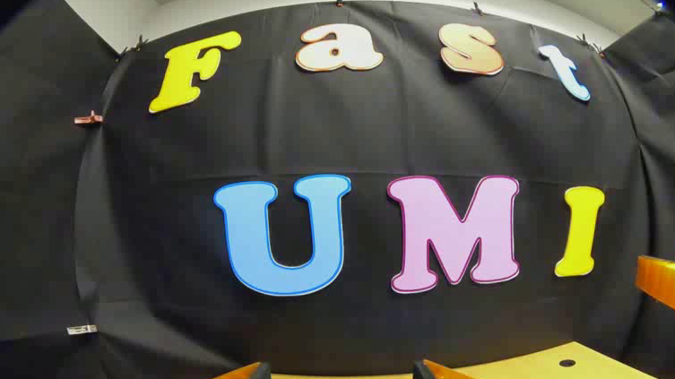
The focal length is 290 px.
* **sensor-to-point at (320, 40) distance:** 83 centimetres
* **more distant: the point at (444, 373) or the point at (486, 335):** the point at (486, 335)
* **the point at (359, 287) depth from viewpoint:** 65 centimetres
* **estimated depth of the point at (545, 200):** 67 centimetres
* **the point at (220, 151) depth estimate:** 72 centimetres
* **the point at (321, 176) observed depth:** 70 centimetres
